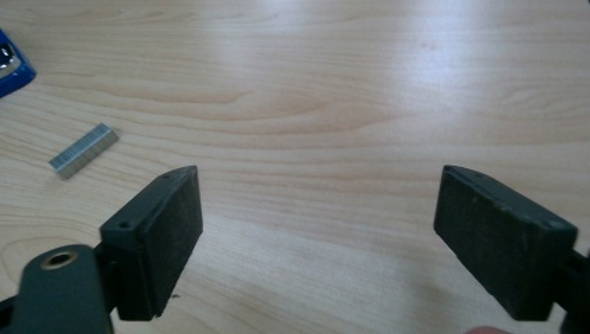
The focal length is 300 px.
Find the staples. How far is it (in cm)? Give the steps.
Pixel: (84, 150)
Opposite edges: (76, 140), (91, 159)
Size in the image = sqrt((91 - 76)^2 + (159 - 140)^2) = 24 px
True size: about 1.4 cm
Distance = focal length * true size / size in the image = 300 * 1.4 / 24 = 17.5 cm
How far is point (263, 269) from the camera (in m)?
0.123
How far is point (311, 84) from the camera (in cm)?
19.0
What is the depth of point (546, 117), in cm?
14.9
